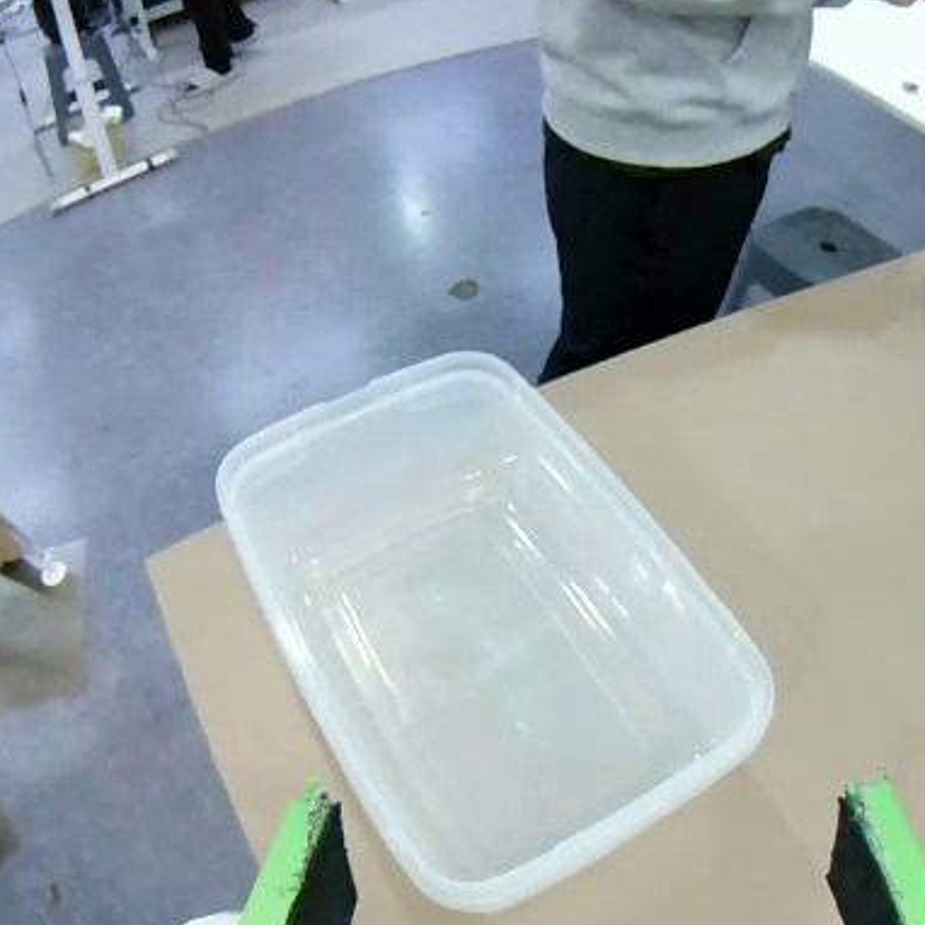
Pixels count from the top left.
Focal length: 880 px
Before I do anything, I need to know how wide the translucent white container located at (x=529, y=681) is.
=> 8.4 in.
